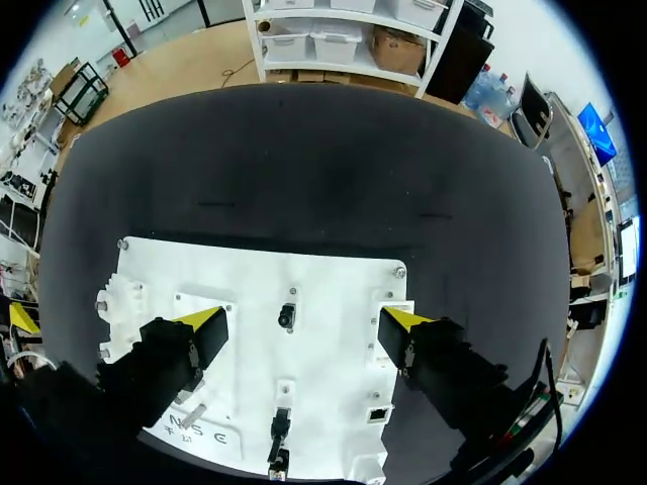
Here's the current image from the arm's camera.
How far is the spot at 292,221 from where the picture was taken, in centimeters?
18.2
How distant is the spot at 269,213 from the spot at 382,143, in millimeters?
137
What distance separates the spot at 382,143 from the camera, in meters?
0.202
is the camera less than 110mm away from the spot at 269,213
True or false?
false
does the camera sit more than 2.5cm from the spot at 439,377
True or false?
true
